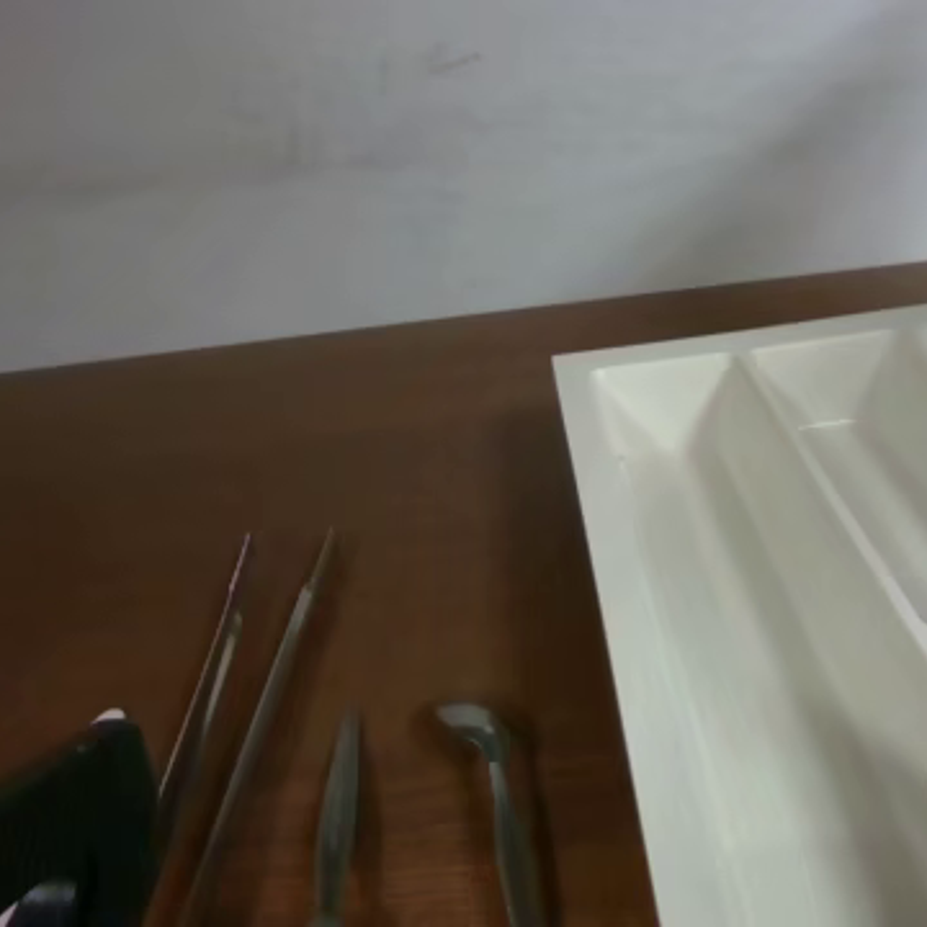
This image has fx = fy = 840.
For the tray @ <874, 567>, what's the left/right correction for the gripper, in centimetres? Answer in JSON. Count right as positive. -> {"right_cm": 10.7}
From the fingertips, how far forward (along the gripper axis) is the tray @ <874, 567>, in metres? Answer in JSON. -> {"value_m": 0.165}
